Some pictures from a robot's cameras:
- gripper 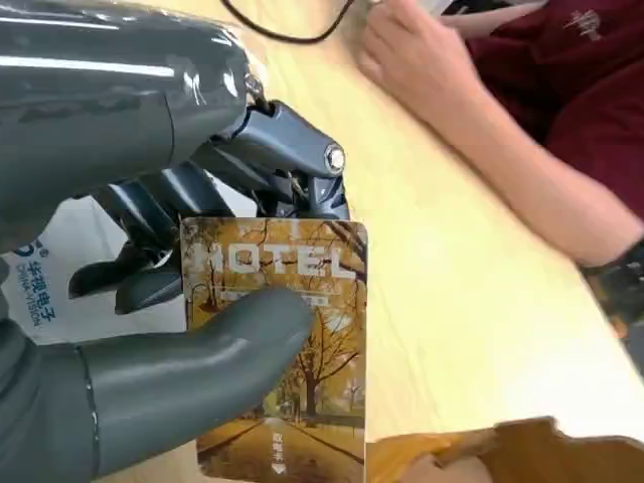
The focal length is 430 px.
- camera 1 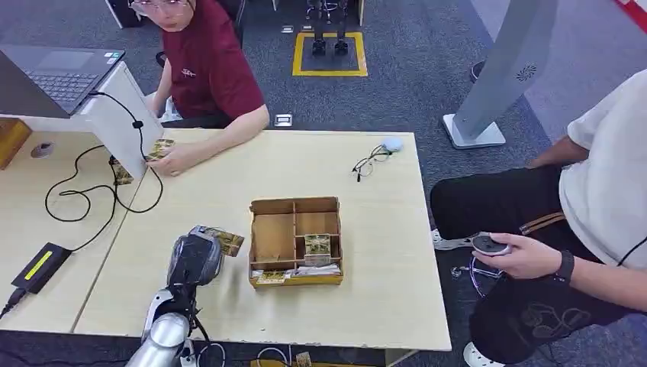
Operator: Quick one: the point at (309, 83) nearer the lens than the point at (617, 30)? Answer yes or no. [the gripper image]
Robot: Yes.
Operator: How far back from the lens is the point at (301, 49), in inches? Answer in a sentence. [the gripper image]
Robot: I'd say 15.5 inches.
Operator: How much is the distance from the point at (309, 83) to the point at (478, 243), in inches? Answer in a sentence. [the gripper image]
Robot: I'd say 8.2 inches.
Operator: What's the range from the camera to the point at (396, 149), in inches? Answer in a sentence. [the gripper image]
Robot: I'd estimate 15.8 inches.
